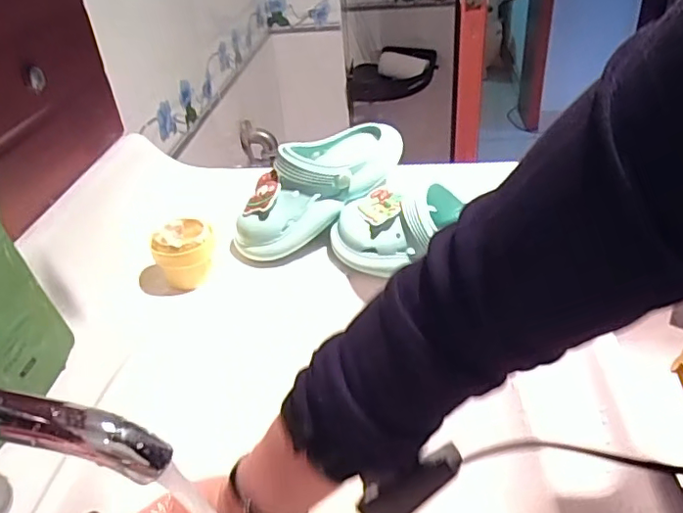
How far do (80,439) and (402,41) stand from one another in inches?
66.45

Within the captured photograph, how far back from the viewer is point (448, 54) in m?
1.80

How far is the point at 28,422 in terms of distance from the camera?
261 millimetres

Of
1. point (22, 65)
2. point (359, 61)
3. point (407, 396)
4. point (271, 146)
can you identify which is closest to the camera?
point (407, 396)

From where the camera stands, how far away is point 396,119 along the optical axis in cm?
186.0

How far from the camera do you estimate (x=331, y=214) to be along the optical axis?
568mm

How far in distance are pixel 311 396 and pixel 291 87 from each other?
123.1 cm

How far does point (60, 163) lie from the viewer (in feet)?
1.71

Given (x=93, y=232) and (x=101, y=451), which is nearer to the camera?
(x=101, y=451)

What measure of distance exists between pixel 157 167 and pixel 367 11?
127.4cm

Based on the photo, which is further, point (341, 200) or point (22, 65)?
point (341, 200)

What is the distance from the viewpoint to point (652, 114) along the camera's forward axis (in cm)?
19.1

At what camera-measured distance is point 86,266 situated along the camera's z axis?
0.51m

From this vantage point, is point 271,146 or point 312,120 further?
point 312,120

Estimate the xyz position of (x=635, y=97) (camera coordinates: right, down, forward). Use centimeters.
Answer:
(10.3, -5.6, 19.9)

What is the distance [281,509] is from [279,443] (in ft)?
0.13

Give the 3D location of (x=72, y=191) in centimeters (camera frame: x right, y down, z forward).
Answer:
(-24.1, -5.8, 50.8)

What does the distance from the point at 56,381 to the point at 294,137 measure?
1198 millimetres

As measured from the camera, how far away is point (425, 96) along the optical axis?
6.268 ft

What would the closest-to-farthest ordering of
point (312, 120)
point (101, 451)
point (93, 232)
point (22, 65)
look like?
point (101, 451) < point (22, 65) < point (93, 232) < point (312, 120)

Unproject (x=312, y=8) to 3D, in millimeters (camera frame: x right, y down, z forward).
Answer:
(-76, -653, 1492)

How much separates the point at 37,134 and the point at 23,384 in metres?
0.22

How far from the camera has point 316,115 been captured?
155.9 centimetres
